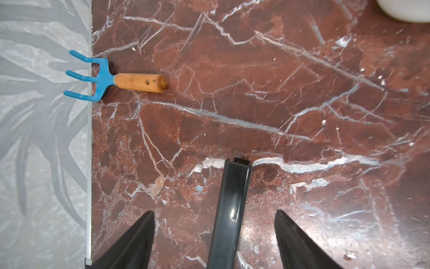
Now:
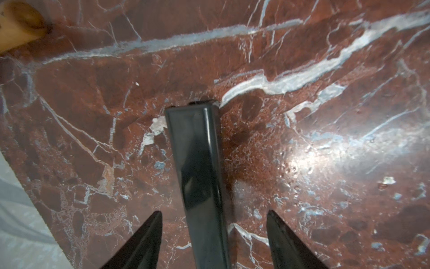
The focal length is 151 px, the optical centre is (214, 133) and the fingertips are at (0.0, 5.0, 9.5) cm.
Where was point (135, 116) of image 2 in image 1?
[195, 151]
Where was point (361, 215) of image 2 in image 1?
out of view
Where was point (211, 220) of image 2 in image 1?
[231, 239]
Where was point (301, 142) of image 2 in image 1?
[297, 207]
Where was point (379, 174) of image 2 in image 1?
[345, 248]
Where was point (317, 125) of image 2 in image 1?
[308, 199]
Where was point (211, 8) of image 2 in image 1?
[261, 114]
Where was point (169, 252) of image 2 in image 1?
[179, 259]
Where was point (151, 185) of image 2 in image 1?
[187, 200]
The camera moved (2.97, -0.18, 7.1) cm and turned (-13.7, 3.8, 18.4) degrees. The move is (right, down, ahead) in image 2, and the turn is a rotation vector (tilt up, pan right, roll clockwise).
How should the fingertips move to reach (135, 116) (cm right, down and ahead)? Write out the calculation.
Match in image 1: (195, 151)
Lens distortion: small
With the camera's turn undone = (195, 151) rotated by (13.7, -3.8, -18.4) degrees = (186, 122)
Shift in x = 186 - 135 = 51 px
Pixels from centre = 186 - 214 = -28 px
Depth = (focal length * move right - pixels from centre * move ahead) / shift = (151 * 2.97 - (-28) * 7.1) / 51 = (448.47 - (-198.8)) / 51 = 647.27 / 51 = 12.7 cm
Right of the camera = (x - centre x) * depth / focal length = (135 - 214) * 12.7 / 151 = -6.6 cm
Down from the camera = (y - centre y) * depth / focal length = (116 - 133) * 12.7 / 151 = -1.4 cm
From the fingertips = (right, down, depth) - fingertips = (-6.6, -1.4, 12.7) - (0.0, 5.0, 9.5) = (-6.6, -6.4, 3.2) cm
Would the fingertips close on that exact spot? no
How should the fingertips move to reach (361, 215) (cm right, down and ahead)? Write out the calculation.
Match in image 1: out of view, so can't triangulate
Depth ≈ 10.4 cm
Right of the camera ≈ 10.2 cm
Down from the camera ≈ 5.4 cm
From the fingertips = (right, down, depth) - fingertips = (10.2, 5.4, 10.4) - (0.0, 5.0, 9.5) = (10.2, 0.4, 0.9) cm
Would the fingertips close on that exact spot? no
